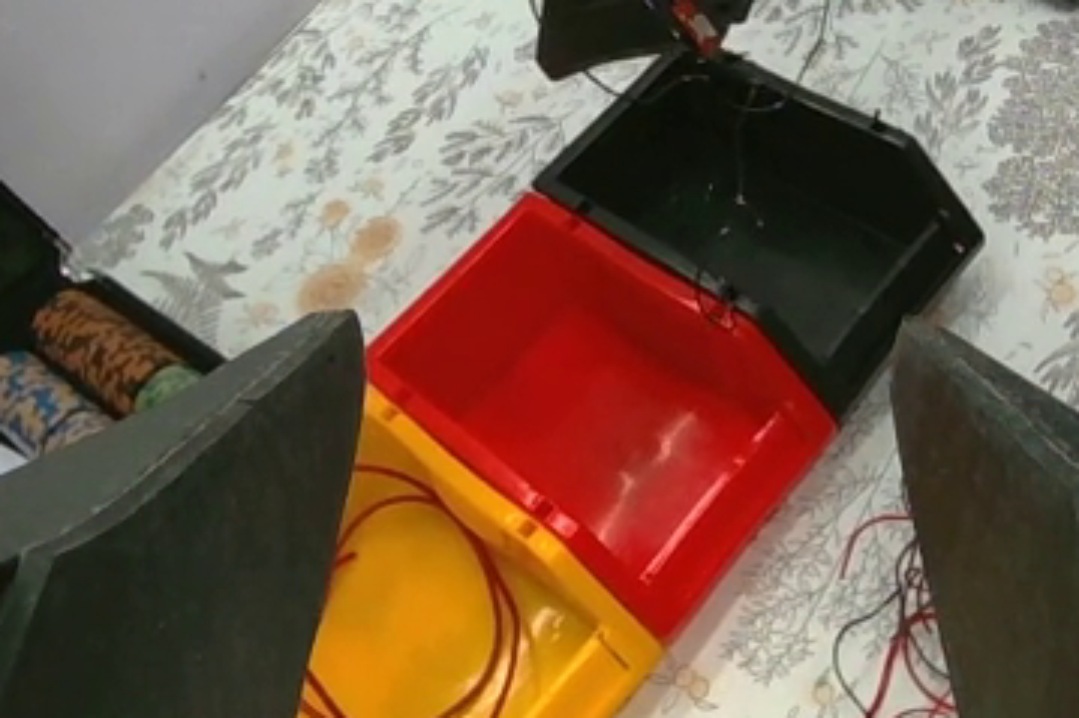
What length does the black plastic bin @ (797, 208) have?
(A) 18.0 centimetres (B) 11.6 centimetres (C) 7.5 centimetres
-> A
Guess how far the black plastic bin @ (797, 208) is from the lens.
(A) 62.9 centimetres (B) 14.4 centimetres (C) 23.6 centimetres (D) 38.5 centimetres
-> A
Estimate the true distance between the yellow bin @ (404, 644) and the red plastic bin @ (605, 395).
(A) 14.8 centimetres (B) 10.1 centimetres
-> A
